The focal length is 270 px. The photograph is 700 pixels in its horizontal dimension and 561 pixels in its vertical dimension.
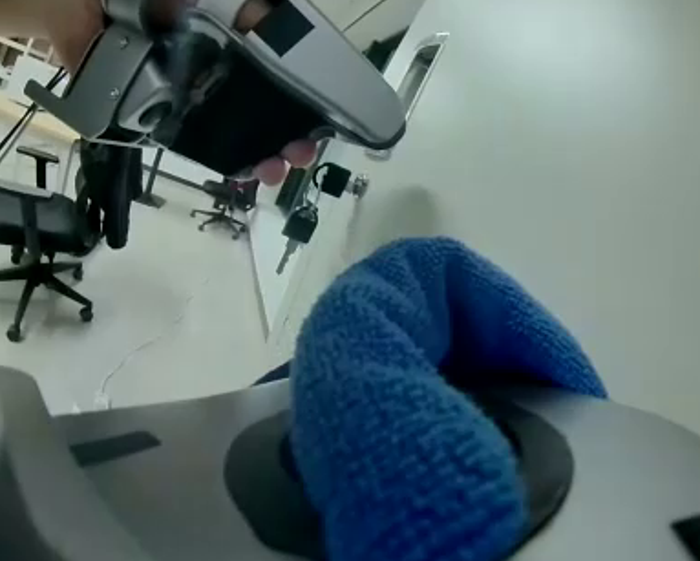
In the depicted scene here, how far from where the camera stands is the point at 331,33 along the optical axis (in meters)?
0.080

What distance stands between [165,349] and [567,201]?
1719mm

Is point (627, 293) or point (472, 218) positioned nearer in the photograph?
point (627, 293)

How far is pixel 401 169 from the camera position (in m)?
0.162

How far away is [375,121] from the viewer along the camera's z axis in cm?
10.1

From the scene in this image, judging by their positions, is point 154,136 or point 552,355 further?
point 154,136

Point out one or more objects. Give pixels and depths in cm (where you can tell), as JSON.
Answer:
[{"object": "cloth", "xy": [406, 430]}, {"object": "door", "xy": [646, 154], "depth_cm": 4.9}]

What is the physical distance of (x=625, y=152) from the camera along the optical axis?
0.178 ft

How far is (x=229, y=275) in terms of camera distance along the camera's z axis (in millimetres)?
2309

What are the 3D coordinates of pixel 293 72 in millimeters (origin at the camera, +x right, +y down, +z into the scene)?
(-25, -76, 86)

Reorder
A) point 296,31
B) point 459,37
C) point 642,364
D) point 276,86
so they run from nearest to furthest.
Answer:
point 642,364 → point 296,31 → point 276,86 → point 459,37

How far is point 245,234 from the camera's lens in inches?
123.33

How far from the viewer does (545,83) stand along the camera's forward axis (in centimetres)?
7.9

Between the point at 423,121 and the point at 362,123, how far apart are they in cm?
7.4

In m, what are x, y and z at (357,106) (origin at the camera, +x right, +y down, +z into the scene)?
(0.001, -0.069, 0.097)

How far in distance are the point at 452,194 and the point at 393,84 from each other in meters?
0.140

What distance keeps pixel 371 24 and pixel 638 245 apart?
10.451 ft

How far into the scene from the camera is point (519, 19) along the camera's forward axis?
8.9 cm
